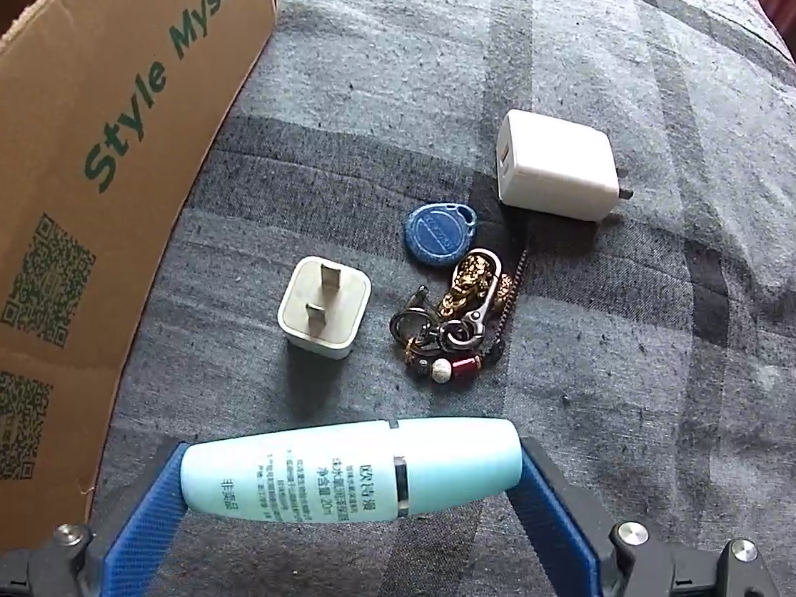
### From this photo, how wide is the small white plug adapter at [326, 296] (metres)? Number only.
0.027

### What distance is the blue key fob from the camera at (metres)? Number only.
0.173

